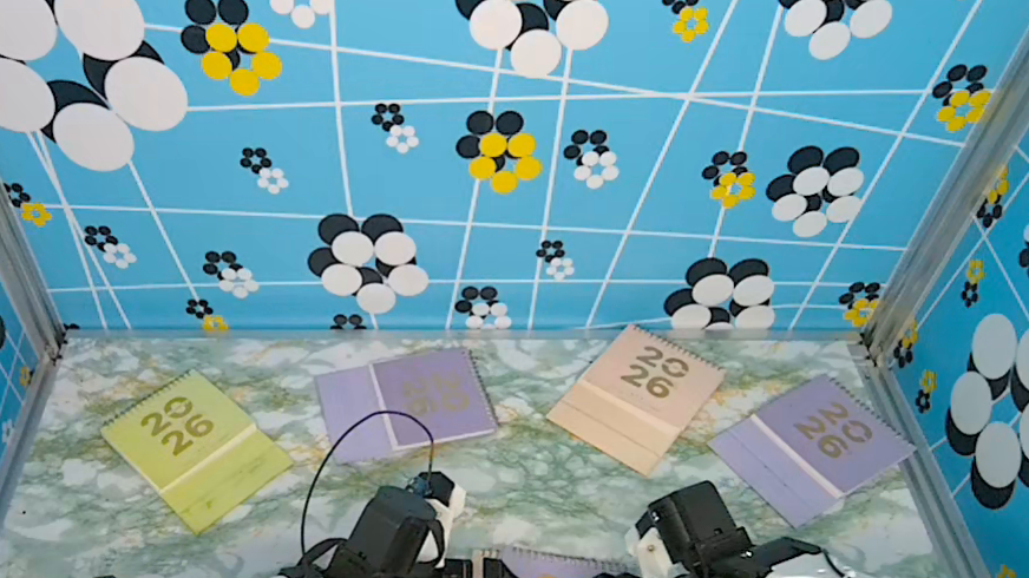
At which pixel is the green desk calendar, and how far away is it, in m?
(200, 452), 1.094 m
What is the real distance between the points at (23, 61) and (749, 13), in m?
0.788
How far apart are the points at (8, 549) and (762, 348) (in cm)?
101.8
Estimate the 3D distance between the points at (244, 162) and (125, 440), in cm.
38.1
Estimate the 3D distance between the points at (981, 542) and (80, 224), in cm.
120.0
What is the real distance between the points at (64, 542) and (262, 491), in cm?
23.8
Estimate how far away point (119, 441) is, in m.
1.108
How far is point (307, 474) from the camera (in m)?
1.083
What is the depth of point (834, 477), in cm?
106.2
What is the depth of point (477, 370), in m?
1.185
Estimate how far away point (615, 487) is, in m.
1.072
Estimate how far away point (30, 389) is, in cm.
123.1
